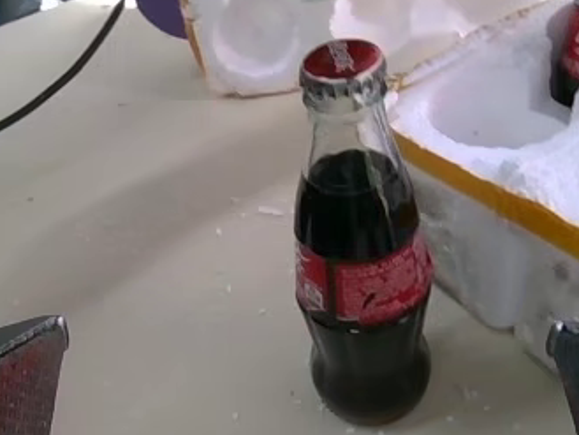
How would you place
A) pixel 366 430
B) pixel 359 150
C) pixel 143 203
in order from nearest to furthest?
pixel 359 150
pixel 366 430
pixel 143 203

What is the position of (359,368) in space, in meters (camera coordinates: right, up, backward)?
(0.030, -0.066, -0.301)

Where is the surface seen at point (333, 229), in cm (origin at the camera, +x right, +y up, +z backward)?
(1.6, -0.5, -25.9)

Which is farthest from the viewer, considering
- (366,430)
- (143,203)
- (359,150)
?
(143,203)

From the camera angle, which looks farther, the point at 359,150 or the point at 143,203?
the point at 143,203

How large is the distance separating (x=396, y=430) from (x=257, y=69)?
1.023 feet

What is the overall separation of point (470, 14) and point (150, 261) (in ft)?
0.940

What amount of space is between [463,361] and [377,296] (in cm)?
10.3

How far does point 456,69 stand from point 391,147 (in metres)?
0.132

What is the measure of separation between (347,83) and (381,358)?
123mm

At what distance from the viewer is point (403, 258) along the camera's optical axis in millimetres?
271

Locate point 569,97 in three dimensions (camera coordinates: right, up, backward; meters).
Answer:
(0.136, 0.057, -0.365)

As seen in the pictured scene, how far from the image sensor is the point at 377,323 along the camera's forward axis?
0.919 ft

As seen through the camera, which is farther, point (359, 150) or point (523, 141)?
point (523, 141)

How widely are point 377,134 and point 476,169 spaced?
0.066 meters

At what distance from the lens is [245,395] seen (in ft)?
1.155

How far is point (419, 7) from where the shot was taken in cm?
52.2

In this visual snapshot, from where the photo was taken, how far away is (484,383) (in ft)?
1.117

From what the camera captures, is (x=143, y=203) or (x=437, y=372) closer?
(x=437, y=372)

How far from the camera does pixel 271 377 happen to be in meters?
0.359

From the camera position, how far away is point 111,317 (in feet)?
1.337

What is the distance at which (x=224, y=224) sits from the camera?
0.464 m

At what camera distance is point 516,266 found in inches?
11.92
